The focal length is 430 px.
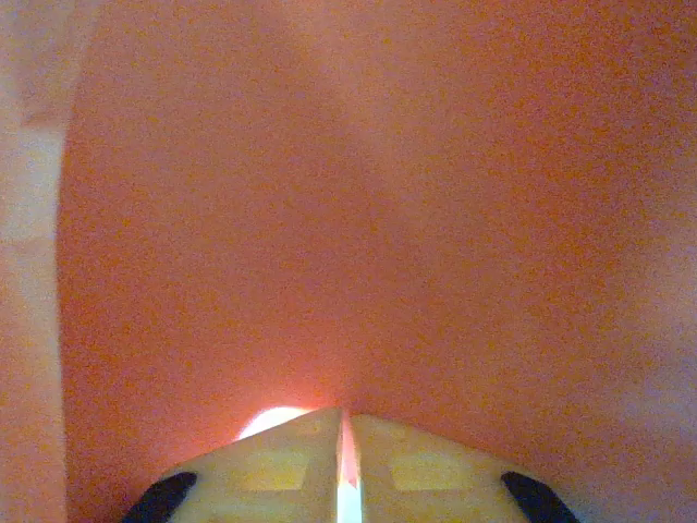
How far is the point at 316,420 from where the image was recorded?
8.3 cm

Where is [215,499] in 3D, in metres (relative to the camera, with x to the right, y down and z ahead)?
(-0.018, 0.032, 0.058)

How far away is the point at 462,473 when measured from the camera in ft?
0.214

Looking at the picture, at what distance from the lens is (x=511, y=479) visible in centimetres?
6.2

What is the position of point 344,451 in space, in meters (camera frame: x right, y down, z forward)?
(-0.001, 0.037, 0.084)

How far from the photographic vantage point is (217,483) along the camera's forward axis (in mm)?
62

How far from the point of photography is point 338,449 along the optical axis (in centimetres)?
7.3

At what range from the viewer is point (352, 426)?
0.269 ft

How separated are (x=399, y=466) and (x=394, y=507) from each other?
0.042 feet

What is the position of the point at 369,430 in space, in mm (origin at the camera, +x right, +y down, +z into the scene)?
(4, 30, 78)

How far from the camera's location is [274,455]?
0.071m

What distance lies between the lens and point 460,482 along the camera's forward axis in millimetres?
63

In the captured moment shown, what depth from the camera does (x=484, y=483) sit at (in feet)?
0.203
